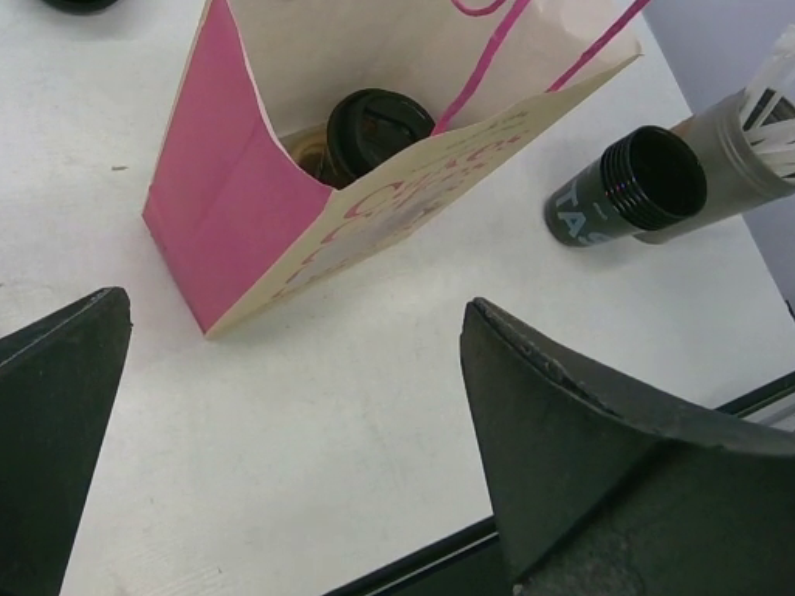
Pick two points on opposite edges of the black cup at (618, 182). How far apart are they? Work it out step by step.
Physical size ~ 7.6 cm
Opposite edges: (605, 150), (639, 231)
Size in the image = sqrt((639 - 605)**2 + (231 - 150)**2) = 88 px
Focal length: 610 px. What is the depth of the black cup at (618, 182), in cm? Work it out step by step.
Distance from the camera = focal length * physical size / size in the image = 610 * 7.6 / 88 = 52.7 cm
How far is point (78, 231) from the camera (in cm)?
45.0
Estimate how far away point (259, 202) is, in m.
0.277
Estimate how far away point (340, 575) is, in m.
0.439
